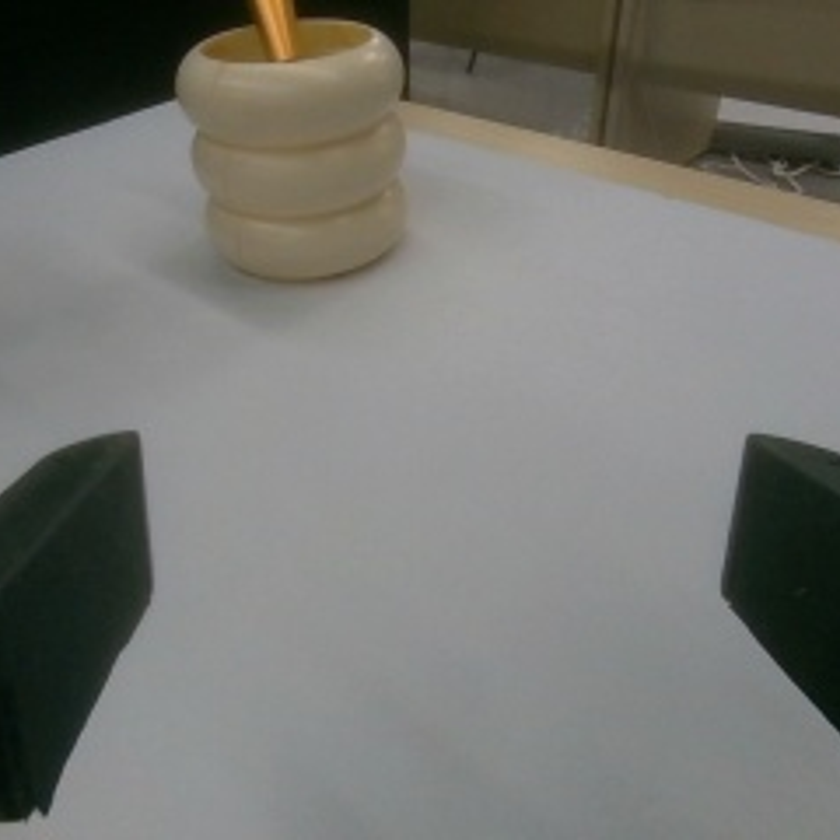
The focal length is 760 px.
Input: how wide would u say the cup is
Options: 2.9 centimeters | 9.7 centimeters | 5.3 centimeters
Output: 9.7 centimeters
Input: Tell me the distance from the camera to the cup.
Options: 63.2 centimeters | 32.6 centimeters
Output: 32.6 centimeters
